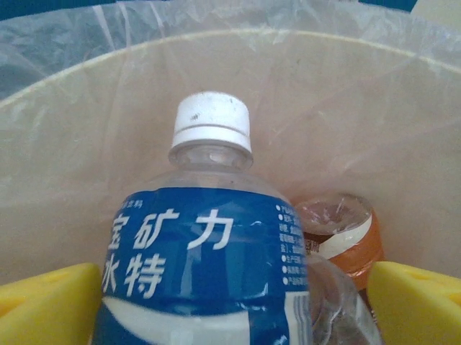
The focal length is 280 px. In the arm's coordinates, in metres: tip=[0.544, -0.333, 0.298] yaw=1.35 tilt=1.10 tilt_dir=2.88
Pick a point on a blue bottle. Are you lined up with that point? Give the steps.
Blue bottle: pixel (205, 251)
Going straight down, the gripper lands at: (235, 277)
Offset right in the image ≈ -0.010 m
Offset up in the image ≈ 0.000 m
Image right, in the arm's axes = (cos(yaw), sin(yaw)) = (cos(1.35), sin(1.35)) = (0.219, 0.976)
Image up, in the arm's axes = (-sin(yaw), cos(yaw)) = (-0.976, 0.219)
Move = offset right × image right + offset up × image up = -0.010 × (0.219, 0.976) + 0.000 × (-0.976, 0.219) = (-0.002, -0.010) m
Goal = tip + move = (0.544, -0.333) + (-0.002, -0.010) = (0.542, -0.343) m
Distance to move = √((-0.002)² + (-0.010)²) = 0.010 m
Lined up (within 0.02 m)? 0.010 < 0.02, so yes
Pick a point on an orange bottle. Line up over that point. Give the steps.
Orange bottle: pixel (346, 237)
Going straight down, the gripper lands at: (235, 277)
Offset right in the image ≈ 0.073 m
Offset up in the image ≈ 0.044 m
Image right, in the arm's axes = (cos(yaw), sin(yaw)) = (cos(1.35), sin(1.35)) = (0.219, 0.976)
Image up, in the arm's axes = (-sin(yaw), cos(yaw)) = (-0.976, 0.219)
Move = offset right × image right + offset up × image up = 0.073 × (0.219, 0.976) + 0.044 × (-0.976, 0.219) = (-0.027, 0.081) m
Goal = tip + move = (0.544, -0.333) + (-0.027, 0.081) = (0.517, -0.252) m
Distance to move = √((-0.027)² + 0.081²) = 0.085 m
Lined up before the move (within 0.02 m)? 0.085 ≥ 0.02, so no
